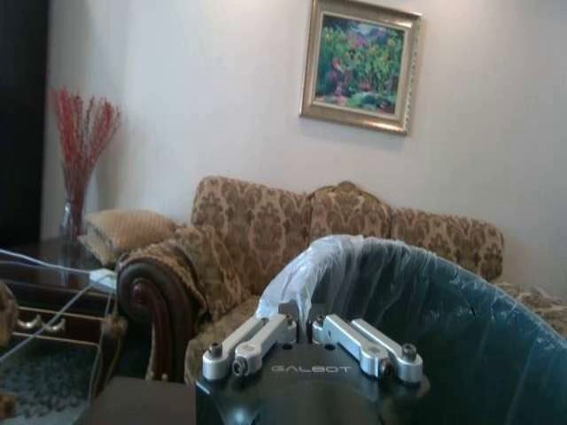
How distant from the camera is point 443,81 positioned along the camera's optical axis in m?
2.158

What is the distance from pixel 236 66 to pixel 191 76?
33.3 cm

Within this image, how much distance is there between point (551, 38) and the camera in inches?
85.19

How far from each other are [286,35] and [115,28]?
1.234 meters

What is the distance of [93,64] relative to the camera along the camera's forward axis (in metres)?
2.080

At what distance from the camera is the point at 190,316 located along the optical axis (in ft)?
4.158

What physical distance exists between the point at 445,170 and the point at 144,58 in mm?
2317

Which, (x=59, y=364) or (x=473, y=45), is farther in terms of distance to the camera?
(x=473, y=45)

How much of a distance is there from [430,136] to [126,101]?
226.2 cm

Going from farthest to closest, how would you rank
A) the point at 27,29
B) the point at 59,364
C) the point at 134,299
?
the point at 27,29, the point at 59,364, the point at 134,299

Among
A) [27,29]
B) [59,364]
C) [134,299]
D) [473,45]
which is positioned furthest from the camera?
[473,45]

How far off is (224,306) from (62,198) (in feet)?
5.092

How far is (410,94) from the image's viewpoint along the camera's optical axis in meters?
2.135

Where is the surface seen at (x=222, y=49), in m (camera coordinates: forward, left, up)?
(2.107, 0.458, 0.900)

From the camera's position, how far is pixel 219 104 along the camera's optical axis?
2.121 m

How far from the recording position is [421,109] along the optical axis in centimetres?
216.5

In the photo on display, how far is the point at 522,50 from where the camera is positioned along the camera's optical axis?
85.11 inches

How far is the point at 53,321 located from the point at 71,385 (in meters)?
0.392

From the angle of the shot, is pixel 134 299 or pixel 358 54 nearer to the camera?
pixel 134 299

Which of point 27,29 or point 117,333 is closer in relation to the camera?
point 117,333

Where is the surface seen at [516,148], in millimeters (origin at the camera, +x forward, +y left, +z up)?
(2190, -1776, 373)

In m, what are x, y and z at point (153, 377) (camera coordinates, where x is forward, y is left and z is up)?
(1.226, 0.563, -0.527)

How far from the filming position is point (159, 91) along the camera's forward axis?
2.102 metres
